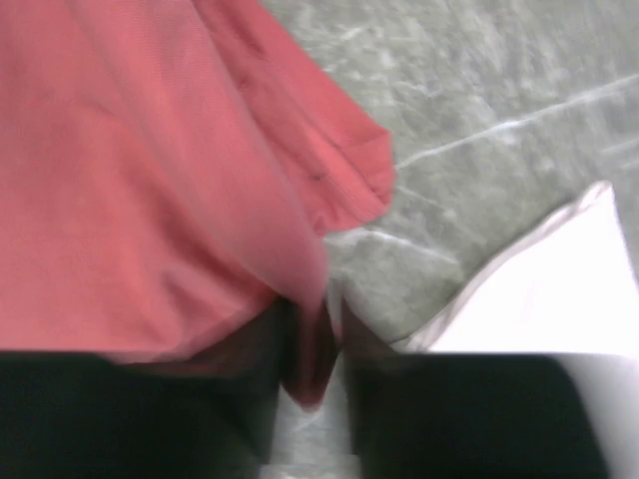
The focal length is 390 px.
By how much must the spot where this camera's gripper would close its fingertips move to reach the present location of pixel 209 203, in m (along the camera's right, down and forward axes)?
(-0.045, -0.033, 0.017)

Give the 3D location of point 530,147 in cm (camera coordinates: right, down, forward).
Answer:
(13.2, -5.9, 25.3)

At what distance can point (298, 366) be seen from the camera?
0.467 ft

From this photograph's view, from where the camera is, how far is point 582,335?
283mm

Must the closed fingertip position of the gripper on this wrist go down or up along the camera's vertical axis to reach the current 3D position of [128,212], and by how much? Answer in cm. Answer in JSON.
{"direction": "up", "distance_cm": 3.0}

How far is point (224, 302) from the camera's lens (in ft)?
0.640

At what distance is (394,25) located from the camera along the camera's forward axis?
8.06 inches

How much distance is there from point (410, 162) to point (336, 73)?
0.066m

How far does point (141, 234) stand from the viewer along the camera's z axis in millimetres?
179

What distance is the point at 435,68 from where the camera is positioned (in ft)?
0.716

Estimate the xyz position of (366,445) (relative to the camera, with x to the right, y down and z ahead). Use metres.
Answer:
(0.007, 0.035, 0.066)

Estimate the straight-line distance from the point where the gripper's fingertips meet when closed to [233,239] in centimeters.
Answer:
4.4

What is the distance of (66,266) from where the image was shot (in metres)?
0.179

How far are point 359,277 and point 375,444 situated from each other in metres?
0.179

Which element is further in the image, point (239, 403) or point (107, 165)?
point (107, 165)

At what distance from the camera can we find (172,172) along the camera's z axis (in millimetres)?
168

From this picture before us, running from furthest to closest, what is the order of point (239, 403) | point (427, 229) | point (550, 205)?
point (550, 205) > point (427, 229) > point (239, 403)

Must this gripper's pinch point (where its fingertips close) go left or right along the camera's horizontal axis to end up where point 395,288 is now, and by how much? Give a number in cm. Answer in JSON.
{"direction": "right", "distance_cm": 4.9}

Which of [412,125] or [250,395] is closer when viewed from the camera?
[250,395]

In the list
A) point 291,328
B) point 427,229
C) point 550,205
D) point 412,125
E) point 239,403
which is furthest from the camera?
point 550,205

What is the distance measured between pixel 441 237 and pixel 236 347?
193 mm

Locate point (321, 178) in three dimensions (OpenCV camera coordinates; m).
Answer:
(-0.003, -0.031, 0.203)

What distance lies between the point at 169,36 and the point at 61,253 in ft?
0.353

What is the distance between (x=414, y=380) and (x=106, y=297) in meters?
0.187

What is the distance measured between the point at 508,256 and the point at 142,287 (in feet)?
0.713

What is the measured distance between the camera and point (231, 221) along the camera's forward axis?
0.545ft
